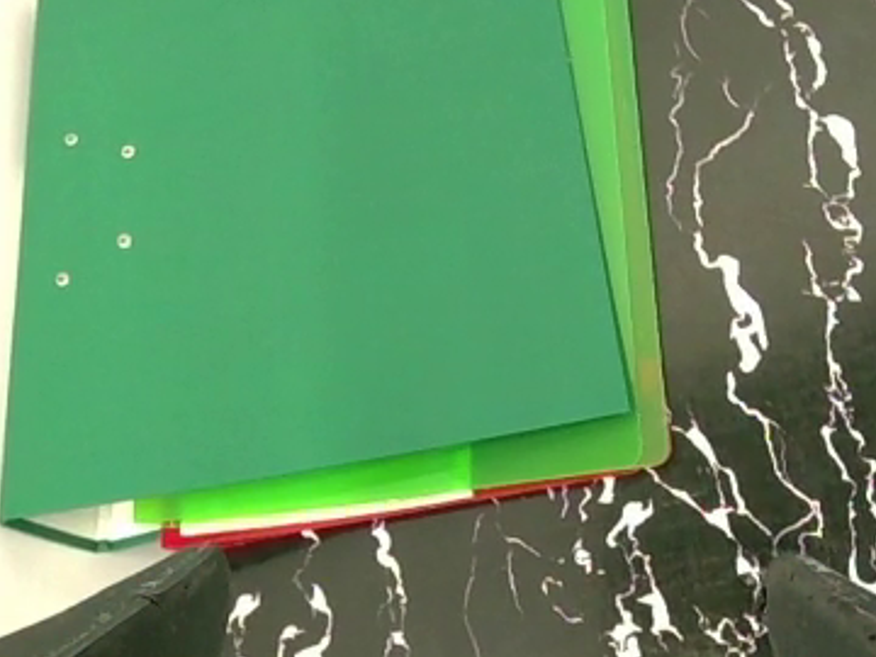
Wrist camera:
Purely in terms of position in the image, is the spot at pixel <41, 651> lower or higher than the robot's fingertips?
Lower.

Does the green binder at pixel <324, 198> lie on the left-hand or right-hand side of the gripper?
Left.

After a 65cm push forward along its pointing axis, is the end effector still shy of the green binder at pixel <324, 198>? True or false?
False.

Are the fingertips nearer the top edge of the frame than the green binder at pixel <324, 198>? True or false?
False.

